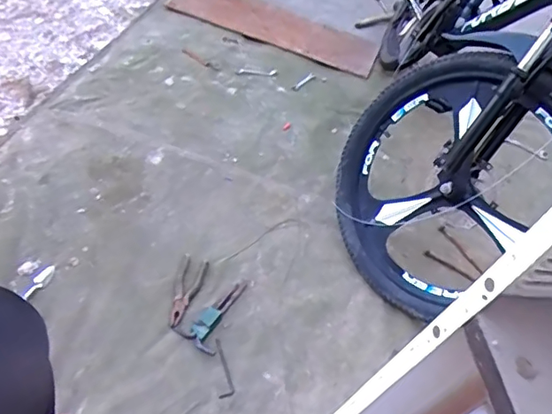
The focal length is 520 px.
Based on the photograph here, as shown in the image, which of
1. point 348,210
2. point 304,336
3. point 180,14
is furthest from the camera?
point 180,14

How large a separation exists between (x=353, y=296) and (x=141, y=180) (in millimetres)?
582

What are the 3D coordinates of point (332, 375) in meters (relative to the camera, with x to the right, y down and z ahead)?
(0.109, 0.326, 0.999)

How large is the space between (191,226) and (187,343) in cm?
29.6

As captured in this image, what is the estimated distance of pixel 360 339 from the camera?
1.060m

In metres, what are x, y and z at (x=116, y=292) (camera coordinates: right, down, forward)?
(-0.325, 0.174, 1.052)

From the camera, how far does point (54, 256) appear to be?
42.44 inches

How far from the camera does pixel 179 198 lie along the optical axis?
1.224 metres

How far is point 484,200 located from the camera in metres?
1.015

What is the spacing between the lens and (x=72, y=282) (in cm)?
105.4

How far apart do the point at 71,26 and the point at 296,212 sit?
3.427 ft

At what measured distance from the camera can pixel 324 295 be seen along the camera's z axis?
44.51 inches

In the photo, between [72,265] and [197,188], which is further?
[197,188]

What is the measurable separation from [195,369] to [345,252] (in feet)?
1.402

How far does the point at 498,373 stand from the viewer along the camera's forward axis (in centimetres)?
40.2

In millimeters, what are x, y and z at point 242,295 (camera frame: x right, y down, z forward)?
(-70, 187, 1085)

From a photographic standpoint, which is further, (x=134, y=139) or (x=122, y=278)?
(x=134, y=139)

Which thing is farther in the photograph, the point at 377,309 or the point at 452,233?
the point at 452,233

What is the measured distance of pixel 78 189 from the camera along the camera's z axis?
47.34 inches

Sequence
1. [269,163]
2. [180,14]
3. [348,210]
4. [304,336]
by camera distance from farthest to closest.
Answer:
1. [180,14]
2. [269,163]
3. [348,210]
4. [304,336]

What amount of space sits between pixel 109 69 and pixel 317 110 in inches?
25.35

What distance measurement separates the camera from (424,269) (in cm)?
122.6

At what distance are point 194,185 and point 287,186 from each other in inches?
9.10
